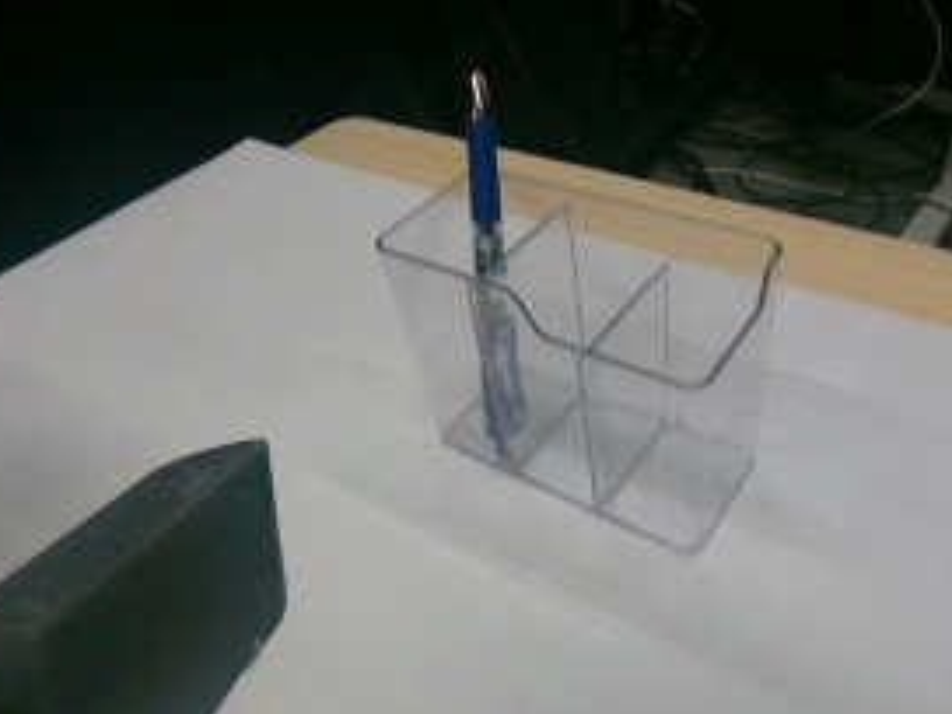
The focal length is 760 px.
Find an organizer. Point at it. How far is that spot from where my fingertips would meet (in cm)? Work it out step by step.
Where the fingertips would meet: at (636, 459), depth: about 11.2 cm
Organizer: at (589, 355), depth: about 23.4 cm
Ahead = object depth - fingertip depth = 23.4 - 11.2 = 12.2 cm
Right of the fingertips: about -0.5 cm
Down from the fingertips: about -2.5 cm
Straight-line distance = sqrt(ahead^2 + right^2 + down^2) = sqrt(12.2^2 + (-0.5)^2 + (-2.5)^2) = 12.5 cm
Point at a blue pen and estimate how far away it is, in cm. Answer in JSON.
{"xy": [502, 393], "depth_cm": 28.0}
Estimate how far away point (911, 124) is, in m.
1.80
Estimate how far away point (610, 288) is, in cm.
28.5
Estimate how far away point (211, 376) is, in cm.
38.1
